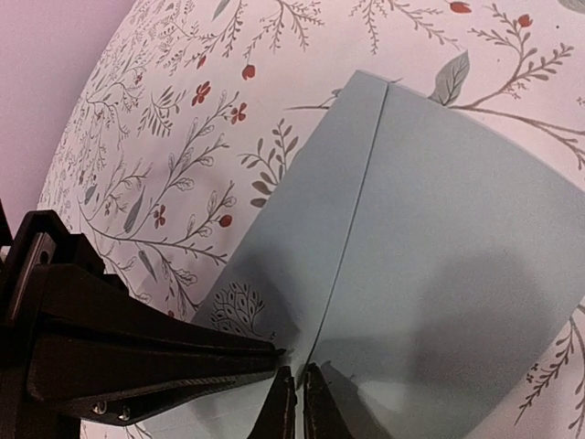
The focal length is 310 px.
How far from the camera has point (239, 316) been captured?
123 mm

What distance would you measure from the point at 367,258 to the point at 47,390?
106mm

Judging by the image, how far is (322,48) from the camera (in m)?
0.13

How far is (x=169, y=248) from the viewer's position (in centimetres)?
16.0

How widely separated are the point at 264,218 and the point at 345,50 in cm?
8.1

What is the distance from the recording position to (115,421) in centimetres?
8.9

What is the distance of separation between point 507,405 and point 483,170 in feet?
0.23

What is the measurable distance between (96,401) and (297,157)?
113mm

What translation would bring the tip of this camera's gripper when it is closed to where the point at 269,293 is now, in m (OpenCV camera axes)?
(-0.011, -0.023, 0.024)

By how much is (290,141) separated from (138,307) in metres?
0.09

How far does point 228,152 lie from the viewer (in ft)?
0.49

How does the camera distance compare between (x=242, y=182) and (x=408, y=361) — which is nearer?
(x=408, y=361)

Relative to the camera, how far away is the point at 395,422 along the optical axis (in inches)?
3.11

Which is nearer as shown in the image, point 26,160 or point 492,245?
point 492,245

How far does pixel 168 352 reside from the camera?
8.2 centimetres

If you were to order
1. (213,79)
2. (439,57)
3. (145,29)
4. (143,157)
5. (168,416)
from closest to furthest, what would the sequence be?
1. (439,57)
2. (168,416)
3. (213,79)
4. (143,157)
5. (145,29)

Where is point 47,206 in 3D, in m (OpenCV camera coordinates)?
(-0.377, -0.017, 0.375)

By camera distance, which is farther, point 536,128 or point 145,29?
point 145,29

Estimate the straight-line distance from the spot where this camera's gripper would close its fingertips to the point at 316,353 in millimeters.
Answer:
11

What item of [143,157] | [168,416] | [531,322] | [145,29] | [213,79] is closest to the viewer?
[531,322]

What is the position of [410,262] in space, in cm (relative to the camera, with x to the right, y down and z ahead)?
(3.6, 1.4, 9.0)

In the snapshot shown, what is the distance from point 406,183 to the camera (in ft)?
0.32

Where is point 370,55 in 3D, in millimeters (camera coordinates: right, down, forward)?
(32, -67, 115)

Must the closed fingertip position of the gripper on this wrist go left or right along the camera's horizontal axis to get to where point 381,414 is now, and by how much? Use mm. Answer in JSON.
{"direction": "right", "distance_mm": 26}

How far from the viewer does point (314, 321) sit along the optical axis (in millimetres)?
104

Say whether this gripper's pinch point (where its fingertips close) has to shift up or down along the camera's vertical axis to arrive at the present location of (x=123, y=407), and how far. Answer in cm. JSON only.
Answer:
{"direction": "down", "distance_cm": 2.0}

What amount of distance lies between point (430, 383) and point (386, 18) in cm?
14.2
